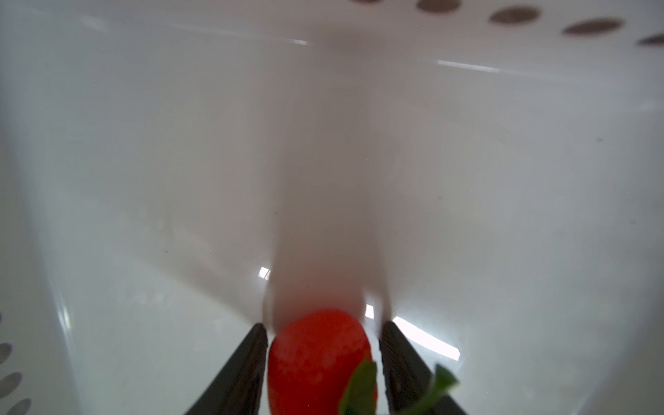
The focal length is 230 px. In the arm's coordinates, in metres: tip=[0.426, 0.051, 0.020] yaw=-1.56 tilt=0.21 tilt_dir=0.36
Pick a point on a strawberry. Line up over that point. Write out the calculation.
Strawberry: at (316, 359)
Spot straight below the gripper: (325, 335)
Gap right in the image ≈ -0.001 m
Gap up in the image ≈ 0.007 m (measured parallel to the ground, though from here the point appears below the landing spot)
Image right, in the arm's axes = (cos(yaw), sin(yaw)) = (cos(-1.56), sin(-1.56)) = (0.011, -1.000)
Image up, in the arm's axes = (-sin(yaw), cos(yaw)) = (1.000, 0.011)
Move = gap right × image right + gap up × image up = -0.001 × (0.011, -1.000) + 0.007 × (1.000, 0.011) = (0.007, 0.001) m
Goal = tip + move = (0.426, 0.051) + (0.007, 0.001) = (0.433, 0.052) m
Distance to move = √(0.007² + 0.001²) = 0.007 m
Lined up already (within 0.02 m)? 0.007 < 0.02, so yes
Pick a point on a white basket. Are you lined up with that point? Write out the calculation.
White basket: at (143, 180)
Spot straight below the gripper: (325, 335)
Gap right in the image ≈ -0.064 m
Gap up in the image ≈ 0.060 m
Image right, in the arm's axes = (cos(yaw), sin(yaw)) = (cos(-1.56), sin(-1.56)) = (0.011, -1.000)
Image up, in the arm's axes = (-sin(yaw), cos(yaw)) = (1.000, 0.011)
Move = gap right × image right + gap up × image up = -0.064 × (0.011, -1.000) + 0.060 × (1.000, 0.011) = (0.059, 0.065) m
Goal = tip + move = (0.426, 0.051) + (0.059, 0.065) = (0.485, 0.116) m
Distance to move = √(0.059² + 0.065²) = 0.088 m
Lined up (within 0.02 m)? 0.088 ≥ 0.02, so no
